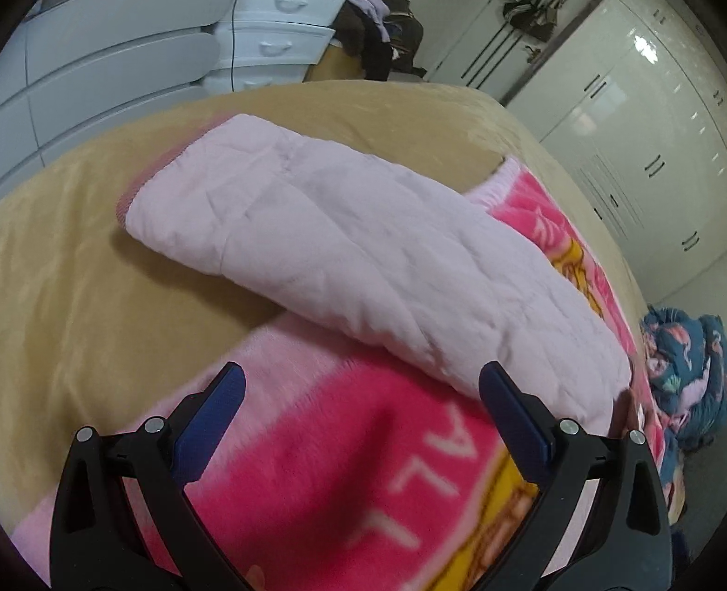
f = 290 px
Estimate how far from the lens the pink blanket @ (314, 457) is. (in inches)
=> about 4.8 inches
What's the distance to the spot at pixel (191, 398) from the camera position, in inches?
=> about 3.1 inches
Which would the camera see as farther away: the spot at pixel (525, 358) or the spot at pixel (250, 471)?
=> the spot at pixel (525, 358)
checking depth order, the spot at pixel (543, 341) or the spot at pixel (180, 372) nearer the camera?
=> the spot at pixel (180, 372)
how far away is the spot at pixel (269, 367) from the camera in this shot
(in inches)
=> about 5.3 inches
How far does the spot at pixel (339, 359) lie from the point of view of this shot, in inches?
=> about 6.0 inches
